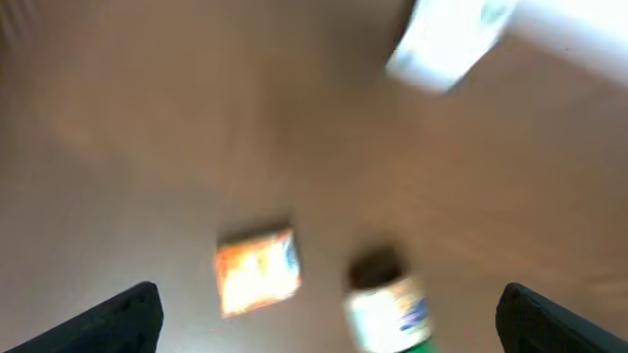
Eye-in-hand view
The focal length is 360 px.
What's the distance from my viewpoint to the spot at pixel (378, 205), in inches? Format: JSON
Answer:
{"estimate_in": 15.2}
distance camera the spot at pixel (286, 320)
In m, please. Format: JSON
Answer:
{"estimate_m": 0.351}
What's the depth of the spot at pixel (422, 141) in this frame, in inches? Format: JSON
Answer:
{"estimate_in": 16.0}
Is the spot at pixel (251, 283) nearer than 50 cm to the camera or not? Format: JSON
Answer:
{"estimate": true}
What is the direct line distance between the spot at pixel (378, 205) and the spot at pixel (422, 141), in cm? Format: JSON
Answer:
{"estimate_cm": 9.3}
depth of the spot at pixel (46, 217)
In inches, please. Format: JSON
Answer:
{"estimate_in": 12.5}
